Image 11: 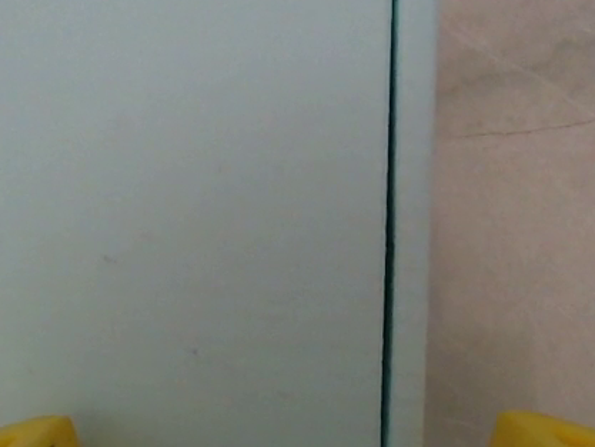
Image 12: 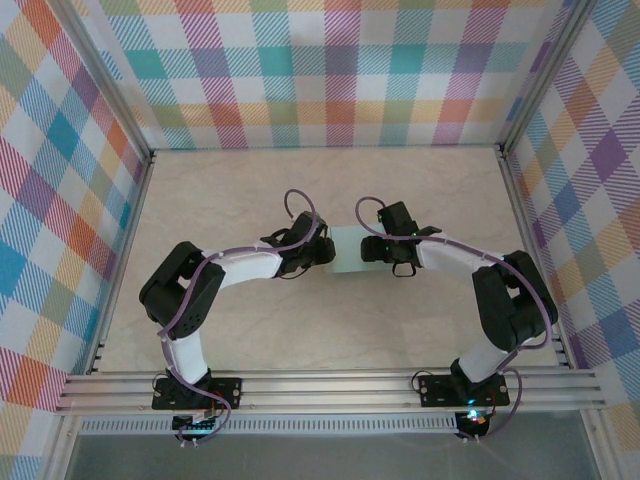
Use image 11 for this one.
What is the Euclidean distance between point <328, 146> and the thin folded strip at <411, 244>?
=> approx. 0.020 metres
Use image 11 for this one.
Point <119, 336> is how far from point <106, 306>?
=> approx. 0.005 metres
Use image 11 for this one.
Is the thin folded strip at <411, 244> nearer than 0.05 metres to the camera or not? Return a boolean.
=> false
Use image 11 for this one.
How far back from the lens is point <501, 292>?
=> approx. 0.128 metres
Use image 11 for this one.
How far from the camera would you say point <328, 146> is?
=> approx. 0.086 metres
